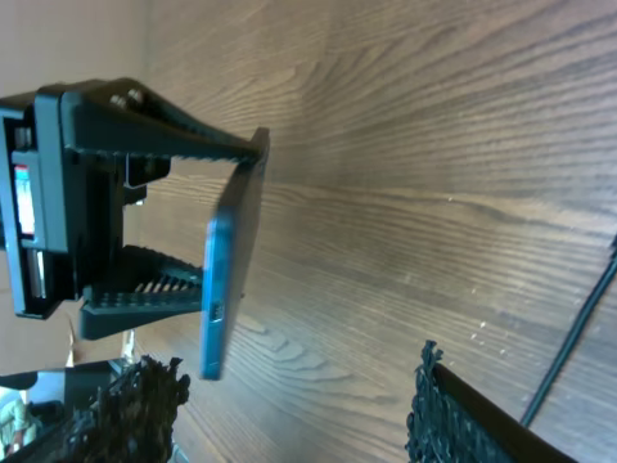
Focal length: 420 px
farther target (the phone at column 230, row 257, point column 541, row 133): Point column 541, row 133.
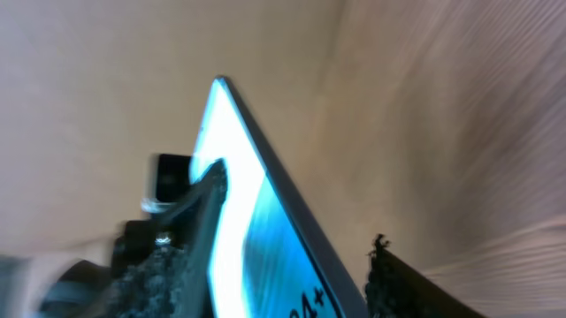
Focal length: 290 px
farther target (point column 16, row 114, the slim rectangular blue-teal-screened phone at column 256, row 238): Point column 16, row 114.
